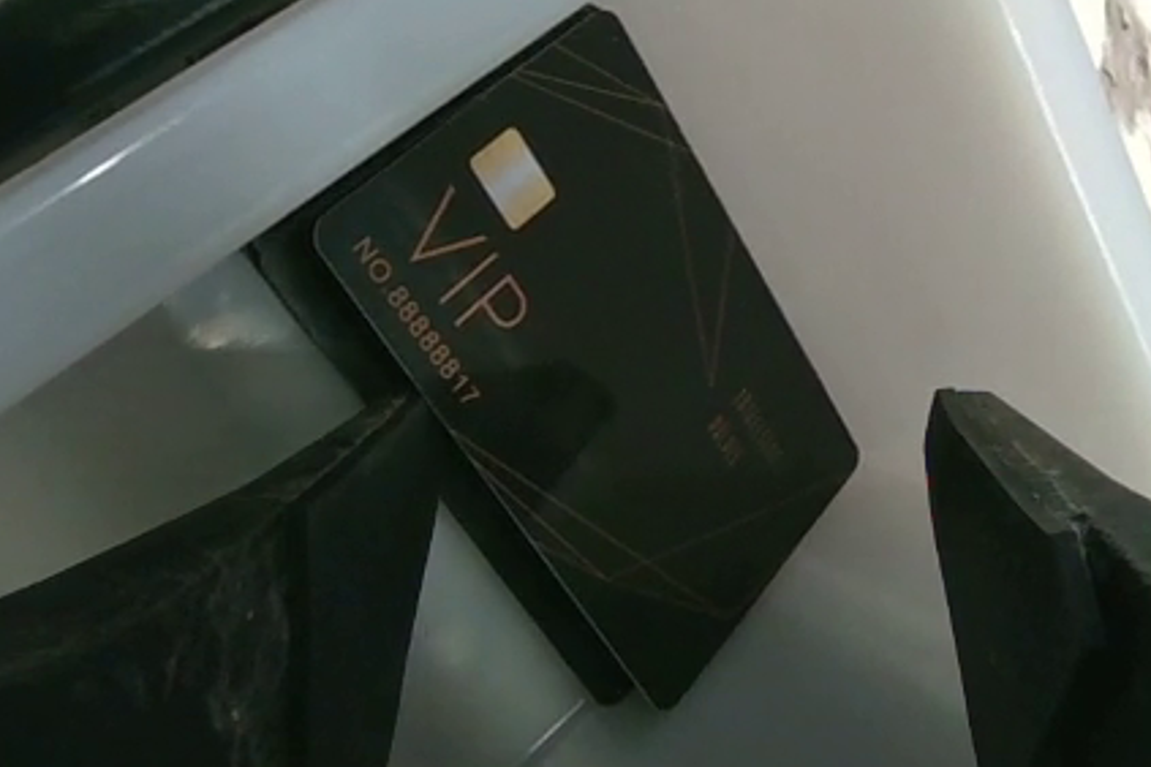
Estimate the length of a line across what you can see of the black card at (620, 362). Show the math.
True size ≈ 5.1 cm
Edges: (477, 466), (754, 265)
Size in pixels = sqrt((754 - 477)^2 + (466 - 265)^2) = 342 px
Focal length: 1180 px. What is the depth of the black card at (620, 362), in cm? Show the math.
Depth = focal length * true size / size in pixels = 1180 * 5.1 / 342 = 17.6 cm
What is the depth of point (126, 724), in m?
0.07
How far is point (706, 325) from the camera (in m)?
0.18
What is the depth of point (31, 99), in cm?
6.9
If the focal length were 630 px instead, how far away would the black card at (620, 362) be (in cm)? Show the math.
Depth = focal length * true size / size in pixels = 630 * 5.1 / 342 = 9.4 cm
